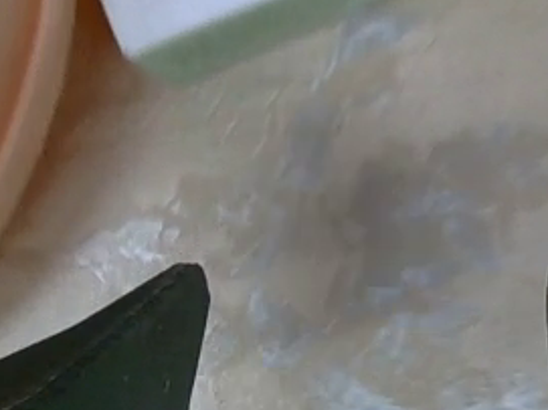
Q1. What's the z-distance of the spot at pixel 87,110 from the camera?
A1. The spot at pixel 87,110 sits 215 mm from the camera.

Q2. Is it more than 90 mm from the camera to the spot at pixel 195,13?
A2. Yes.

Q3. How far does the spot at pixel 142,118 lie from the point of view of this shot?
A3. The camera is separated from the spot at pixel 142,118 by 214 mm.

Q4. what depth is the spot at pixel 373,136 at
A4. The distance from the camera to the spot at pixel 373,136 is 210 mm.

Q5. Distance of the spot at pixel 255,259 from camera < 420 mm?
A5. Yes.

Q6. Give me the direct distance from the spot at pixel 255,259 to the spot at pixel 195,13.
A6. The 3D distance between the spot at pixel 255,259 and the spot at pixel 195,13 comes to 67 mm.

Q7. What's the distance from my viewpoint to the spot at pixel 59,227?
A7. The spot at pixel 59,227 sits 215 mm from the camera.

